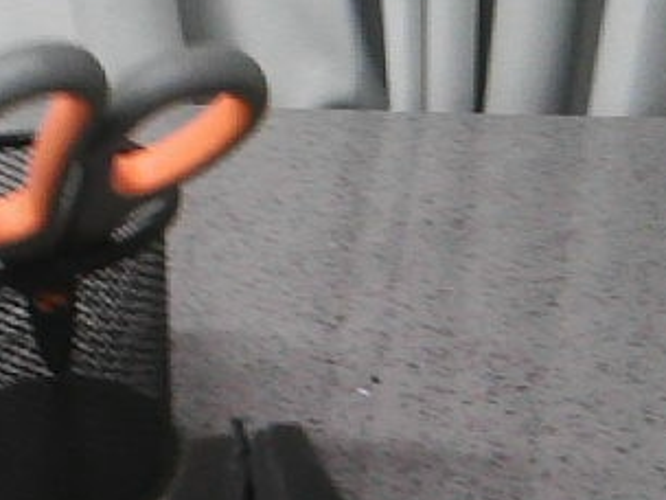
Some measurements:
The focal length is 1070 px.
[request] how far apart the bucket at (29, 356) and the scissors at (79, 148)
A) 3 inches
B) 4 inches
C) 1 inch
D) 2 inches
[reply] A
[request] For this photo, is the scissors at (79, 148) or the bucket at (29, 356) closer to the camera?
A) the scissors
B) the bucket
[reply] A
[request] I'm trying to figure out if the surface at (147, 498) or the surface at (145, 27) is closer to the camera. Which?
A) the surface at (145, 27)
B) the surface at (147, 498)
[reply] B
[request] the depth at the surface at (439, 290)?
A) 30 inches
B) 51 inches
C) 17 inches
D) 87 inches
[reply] C
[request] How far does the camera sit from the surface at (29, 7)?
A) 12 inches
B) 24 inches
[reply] B
